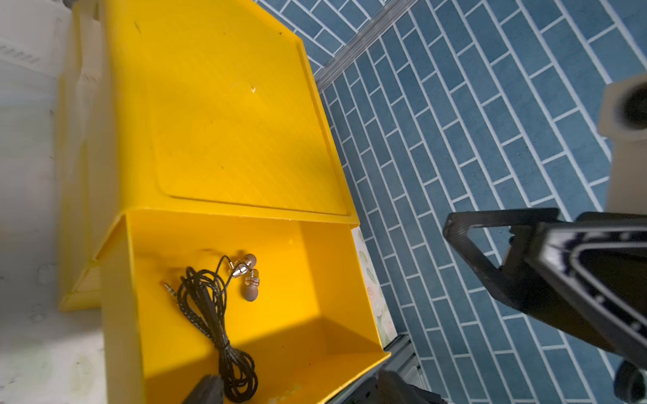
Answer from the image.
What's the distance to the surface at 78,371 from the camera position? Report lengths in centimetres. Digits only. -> 21.6
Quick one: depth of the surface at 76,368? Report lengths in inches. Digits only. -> 8.5
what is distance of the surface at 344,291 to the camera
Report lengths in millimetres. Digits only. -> 247
